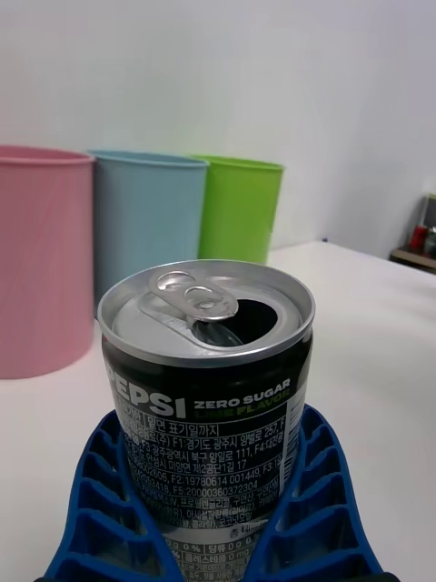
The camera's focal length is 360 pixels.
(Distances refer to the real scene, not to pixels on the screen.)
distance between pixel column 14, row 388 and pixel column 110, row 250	0.189 meters
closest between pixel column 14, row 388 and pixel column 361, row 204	pixel column 14, row 388
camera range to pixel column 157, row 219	0.430 meters
